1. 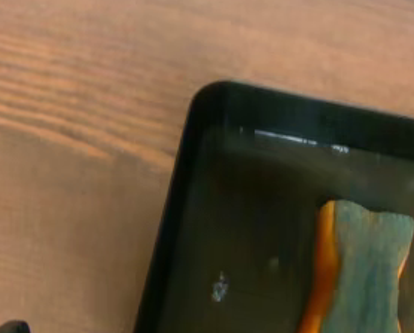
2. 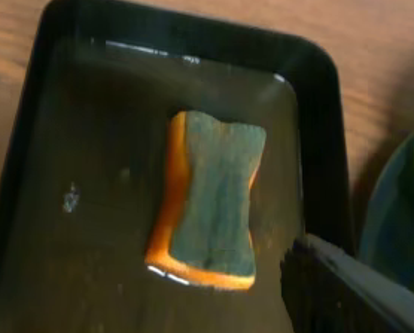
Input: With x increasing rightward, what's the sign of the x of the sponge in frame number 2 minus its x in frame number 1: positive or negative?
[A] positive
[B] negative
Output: [B]
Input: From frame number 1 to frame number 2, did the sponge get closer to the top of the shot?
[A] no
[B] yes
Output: [B]
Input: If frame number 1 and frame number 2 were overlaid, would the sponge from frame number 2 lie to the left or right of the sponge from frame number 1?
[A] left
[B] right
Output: [A]
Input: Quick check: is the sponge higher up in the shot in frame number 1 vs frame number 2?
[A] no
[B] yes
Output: [A]
